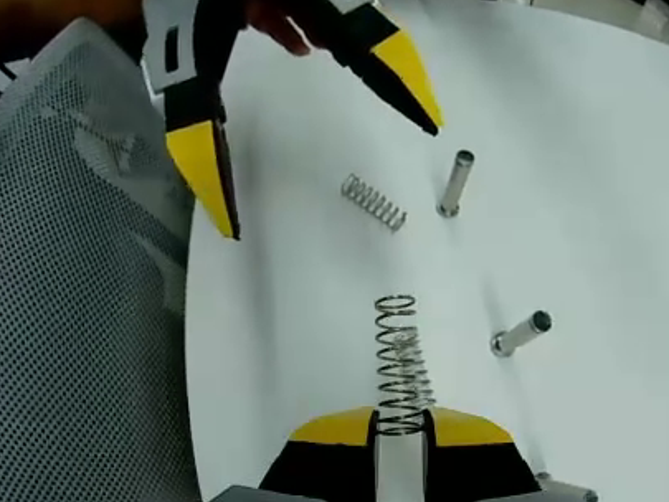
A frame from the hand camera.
**Say the depth of point (x=588, y=398). (Unit: metres) Answer in JSON.**
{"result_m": 0.172}

**Point (x=377, y=198) from point (x=103, y=265), distance, in metres? Answer in JSON.**
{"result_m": 0.205}

**Compare the depth of point (x=349, y=27) and point (x=103, y=265); which is closer to the camera? Answer in JSON.**
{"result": "point (x=349, y=27)"}

**Which has the lower depth value, point (x=377, y=198) or point (x=197, y=75)? Answer in JSON.**
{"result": "point (x=197, y=75)"}

**Point (x=588, y=398) to point (x=197, y=75), how far, in metres? Answer in JSON.**
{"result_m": 0.287}

